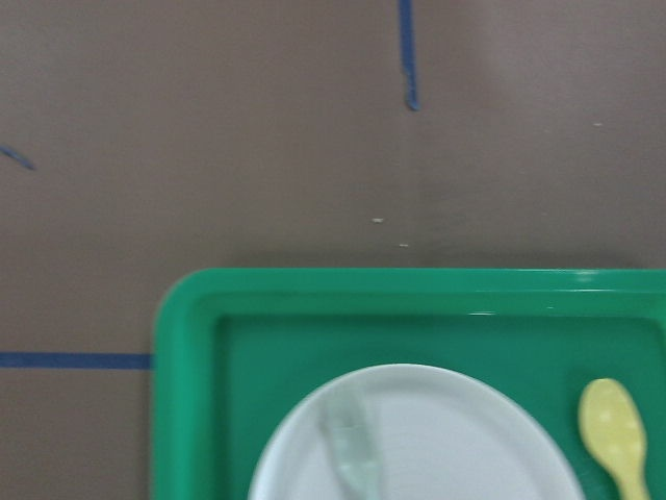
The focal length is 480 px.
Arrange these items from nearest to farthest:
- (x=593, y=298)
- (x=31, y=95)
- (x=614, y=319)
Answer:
(x=593, y=298) < (x=614, y=319) < (x=31, y=95)

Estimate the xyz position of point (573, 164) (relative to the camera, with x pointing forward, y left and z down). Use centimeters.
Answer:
(33.0, -16.4, -6.0)

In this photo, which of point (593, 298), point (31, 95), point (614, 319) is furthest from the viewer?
point (31, 95)

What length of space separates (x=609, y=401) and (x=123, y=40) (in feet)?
1.322

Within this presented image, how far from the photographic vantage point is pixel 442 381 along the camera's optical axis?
0.281 meters

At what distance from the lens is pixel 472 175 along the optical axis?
0.327 meters

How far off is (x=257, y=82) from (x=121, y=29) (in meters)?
0.109

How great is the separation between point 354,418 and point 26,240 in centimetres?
24.0

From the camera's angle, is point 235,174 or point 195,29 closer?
point 235,174

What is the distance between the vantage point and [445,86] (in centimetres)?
34.1

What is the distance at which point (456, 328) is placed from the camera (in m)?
0.304

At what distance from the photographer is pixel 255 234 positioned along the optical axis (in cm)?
31.8

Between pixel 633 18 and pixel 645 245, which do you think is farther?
pixel 633 18

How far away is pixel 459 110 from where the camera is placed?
337 millimetres

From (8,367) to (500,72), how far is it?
38.0 cm

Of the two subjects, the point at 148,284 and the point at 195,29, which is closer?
the point at 148,284

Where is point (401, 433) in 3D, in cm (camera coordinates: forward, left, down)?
(28.3, -4.0, 10.6)

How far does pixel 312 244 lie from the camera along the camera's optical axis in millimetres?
316

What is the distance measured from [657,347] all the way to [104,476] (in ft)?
1.131

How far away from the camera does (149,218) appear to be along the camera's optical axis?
1.046ft

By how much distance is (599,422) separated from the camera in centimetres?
28.7

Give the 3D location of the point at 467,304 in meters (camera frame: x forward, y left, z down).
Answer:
(0.291, -0.081, 0.032)

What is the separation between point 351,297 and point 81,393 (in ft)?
0.576
